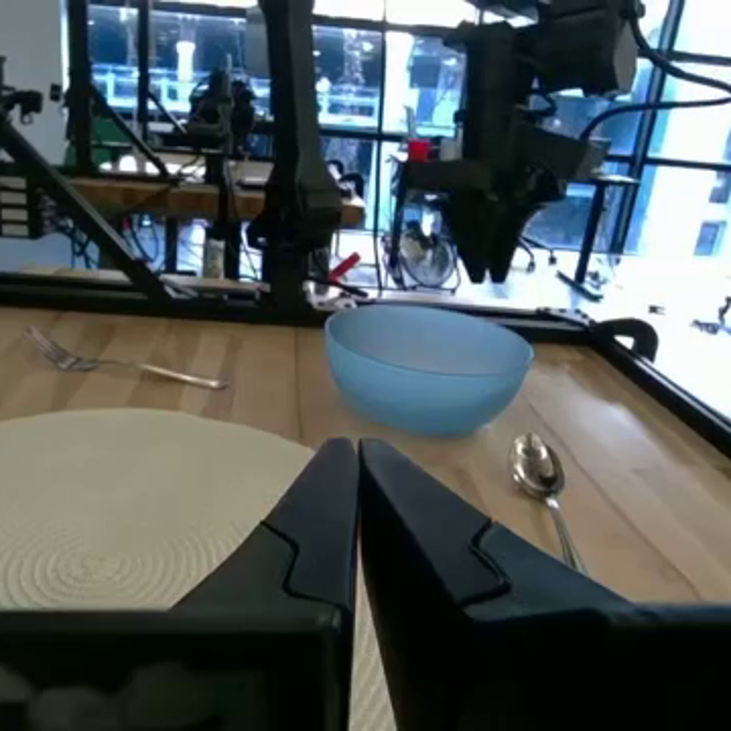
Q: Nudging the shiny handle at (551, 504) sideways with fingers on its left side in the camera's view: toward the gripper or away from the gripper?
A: Away from the gripper
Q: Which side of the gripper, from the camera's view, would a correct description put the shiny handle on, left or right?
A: Right
